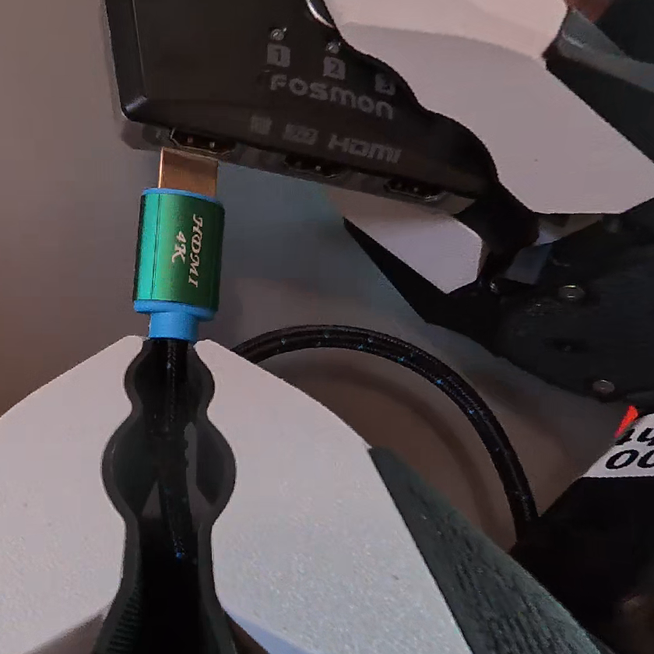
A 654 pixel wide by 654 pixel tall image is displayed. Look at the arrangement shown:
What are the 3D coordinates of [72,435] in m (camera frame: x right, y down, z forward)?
(-0.039, 0.017, 0.089)

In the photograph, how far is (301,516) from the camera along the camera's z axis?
0.270 feet

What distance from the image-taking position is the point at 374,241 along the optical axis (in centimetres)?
20.0

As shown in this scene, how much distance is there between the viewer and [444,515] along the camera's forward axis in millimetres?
87

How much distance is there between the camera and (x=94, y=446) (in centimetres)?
8.7

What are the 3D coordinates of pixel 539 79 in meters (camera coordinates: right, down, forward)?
(0.039, -0.048, 0.145)

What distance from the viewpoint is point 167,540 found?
136 millimetres

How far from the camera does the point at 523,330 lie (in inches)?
7.94

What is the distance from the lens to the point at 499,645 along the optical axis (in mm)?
70

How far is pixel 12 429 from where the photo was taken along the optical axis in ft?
0.288

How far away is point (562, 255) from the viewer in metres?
0.187
